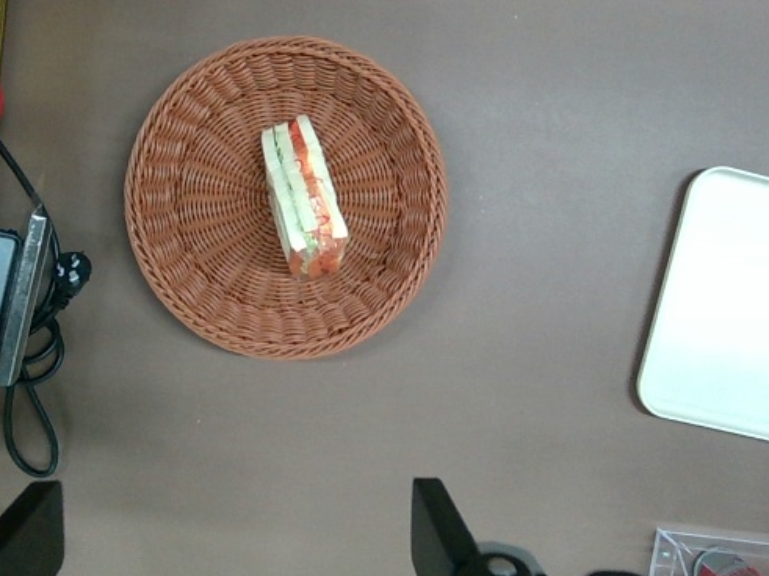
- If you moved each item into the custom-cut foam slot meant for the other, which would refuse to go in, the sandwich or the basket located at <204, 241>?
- the basket
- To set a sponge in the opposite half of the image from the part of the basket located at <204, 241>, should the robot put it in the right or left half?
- right
